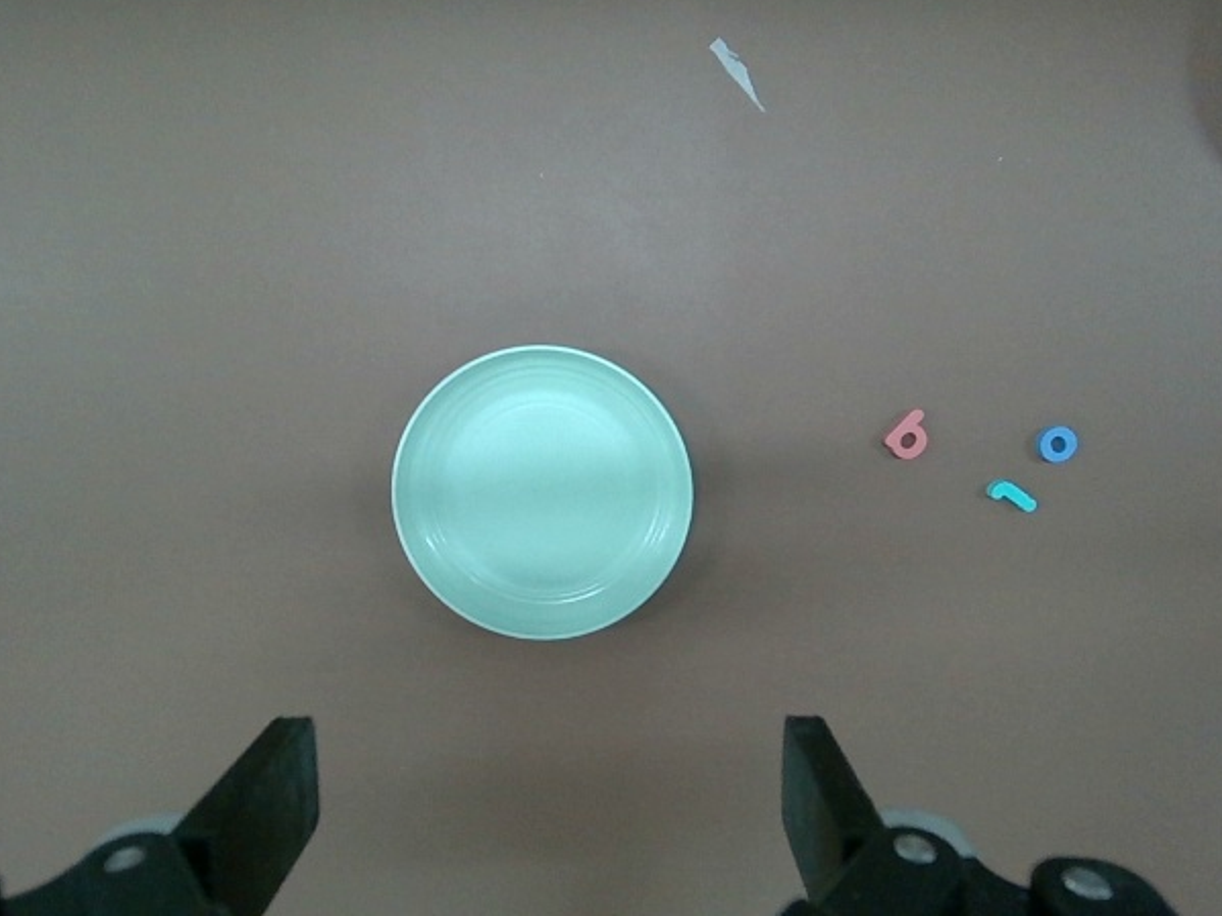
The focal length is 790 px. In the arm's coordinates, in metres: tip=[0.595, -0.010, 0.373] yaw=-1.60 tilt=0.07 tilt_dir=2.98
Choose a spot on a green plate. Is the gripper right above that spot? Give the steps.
Green plate: at (543, 468)
Spot straight below the gripper: (592, 437)
Offset right in the image: about -0.033 m
Offset up in the image: about -0.020 m
Image right, in the arm's axes = (cos(yaw), sin(yaw)) = (cos(-1.60), sin(-1.60)) = (-0.029, -1.000)
Image up, in the arm's axes = (-sin(yaw), cos(yaw)) = (1.000, -0.029)
Move = offset right * image right + offset up * image up = -0.033 * (-0.029, -1.000) + (-0.020) * (1.000, -0.029) = (-0.019, 0.034) m
Target = tip + move = (0.595, -0.010) + (-0.019, 0.034) = (0.576, 0.024) m
Length of the move = sqrt((-0.019)^2 + 0.034^2) = 0.039 m
Lined up (within 0.02 m)? 0.039 >= 0.02, so no
